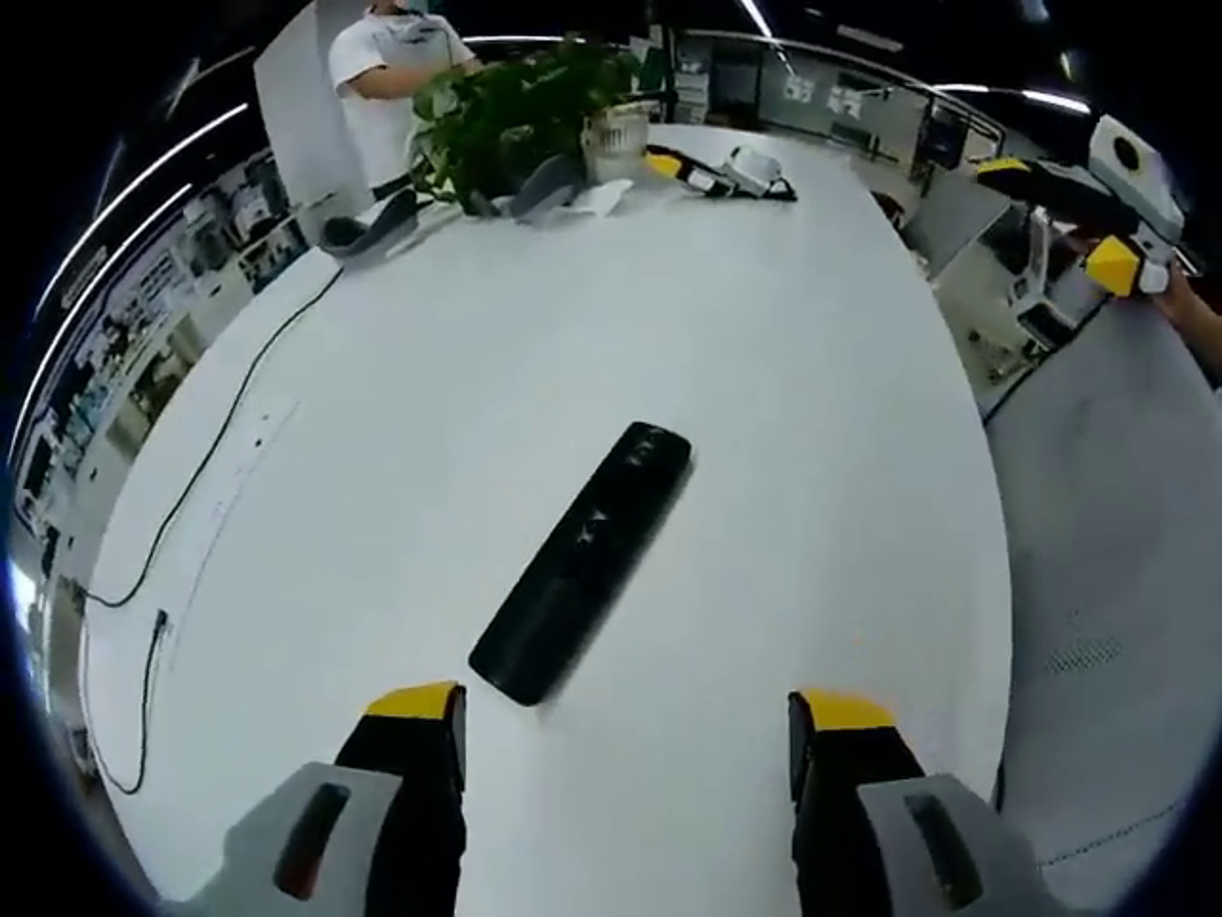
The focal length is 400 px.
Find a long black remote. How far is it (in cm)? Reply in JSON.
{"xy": [531, 640], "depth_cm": 15.5}
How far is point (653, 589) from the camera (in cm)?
18.0
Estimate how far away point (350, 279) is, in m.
0.399
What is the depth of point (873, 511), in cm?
19.5
